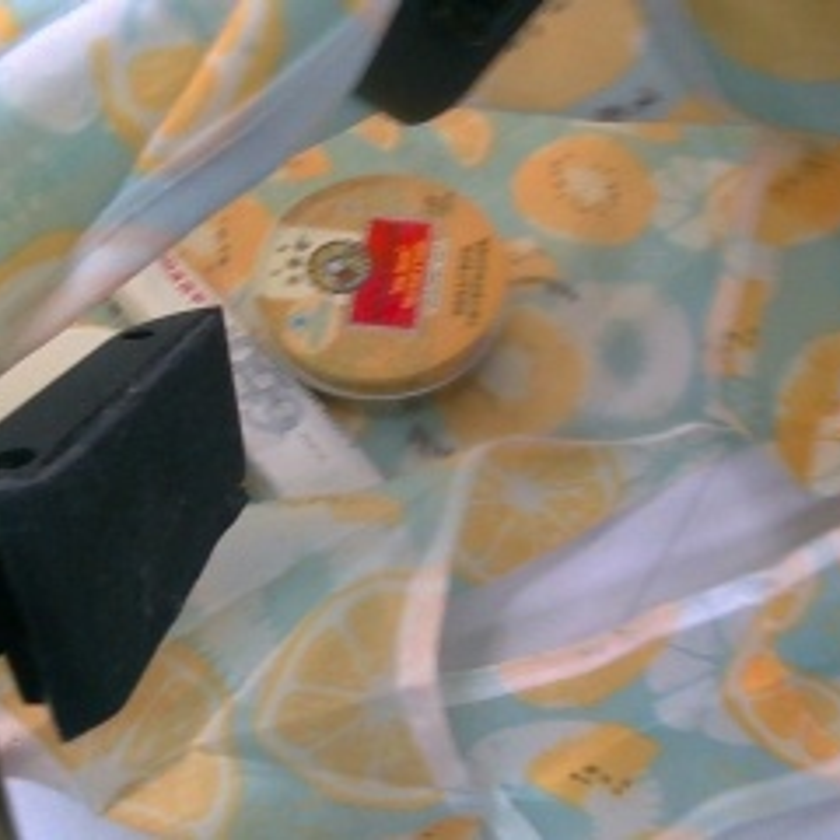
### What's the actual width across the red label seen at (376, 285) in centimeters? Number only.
1.6

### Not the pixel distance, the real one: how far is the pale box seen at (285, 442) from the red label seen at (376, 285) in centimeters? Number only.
5.0

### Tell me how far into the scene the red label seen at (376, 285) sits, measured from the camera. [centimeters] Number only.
21.2

